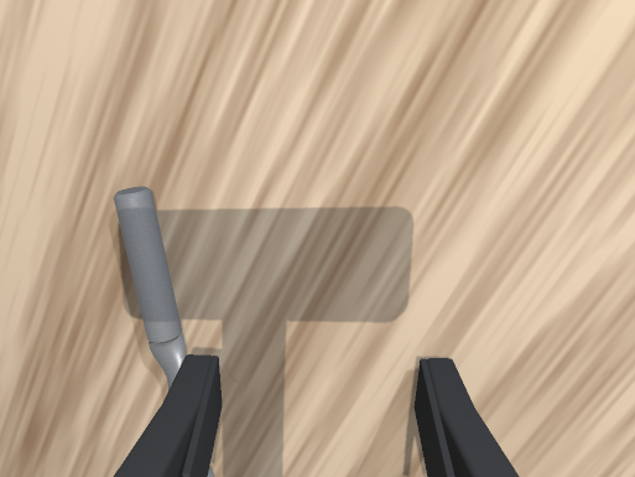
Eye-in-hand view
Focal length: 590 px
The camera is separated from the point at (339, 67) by 5.9 inches.
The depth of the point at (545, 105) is 5.6 inches.
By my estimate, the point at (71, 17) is 6.3 inches from the camera.
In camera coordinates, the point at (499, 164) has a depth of 5.9 inches.
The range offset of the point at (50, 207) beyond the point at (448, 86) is 1.3 inches.
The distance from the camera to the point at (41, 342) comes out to 7.8 inches.
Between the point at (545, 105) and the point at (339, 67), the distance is 2.0 inches.
